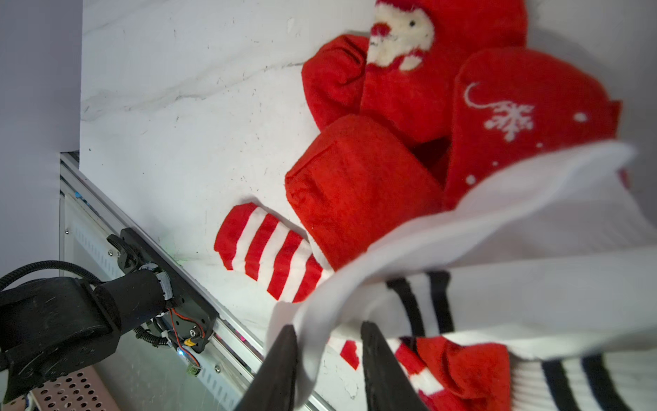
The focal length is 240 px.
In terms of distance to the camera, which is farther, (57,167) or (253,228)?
(57,167)

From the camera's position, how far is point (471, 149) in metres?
0.11

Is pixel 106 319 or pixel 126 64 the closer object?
pixel 106 319

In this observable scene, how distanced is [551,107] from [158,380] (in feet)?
1.84

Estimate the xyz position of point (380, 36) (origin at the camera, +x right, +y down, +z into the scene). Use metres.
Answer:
(0.031, -0.096, 0.143)

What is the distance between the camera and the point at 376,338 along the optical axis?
0.08 meters

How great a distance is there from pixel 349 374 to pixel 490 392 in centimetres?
12.5

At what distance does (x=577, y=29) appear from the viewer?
4.98 inches

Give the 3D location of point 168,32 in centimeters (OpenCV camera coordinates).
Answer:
(-17.5, -17.6, 25.4)

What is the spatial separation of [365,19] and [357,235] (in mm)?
145

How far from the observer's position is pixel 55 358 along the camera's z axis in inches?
8.14

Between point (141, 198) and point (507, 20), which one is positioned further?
point (141, 198)

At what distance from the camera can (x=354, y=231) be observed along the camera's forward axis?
14.0cm

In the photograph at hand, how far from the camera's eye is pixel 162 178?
0.30 metres

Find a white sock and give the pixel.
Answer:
(504,222)

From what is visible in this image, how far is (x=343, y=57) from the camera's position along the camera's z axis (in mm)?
162

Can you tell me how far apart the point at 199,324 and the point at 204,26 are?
12.39 inches

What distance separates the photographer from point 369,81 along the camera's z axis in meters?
0.15
